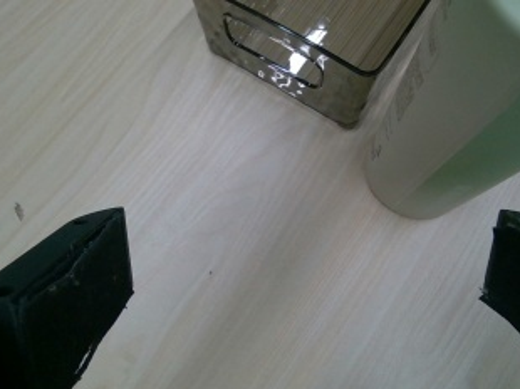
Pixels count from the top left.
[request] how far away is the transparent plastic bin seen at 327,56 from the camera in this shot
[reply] I'd estimate 23 cm.
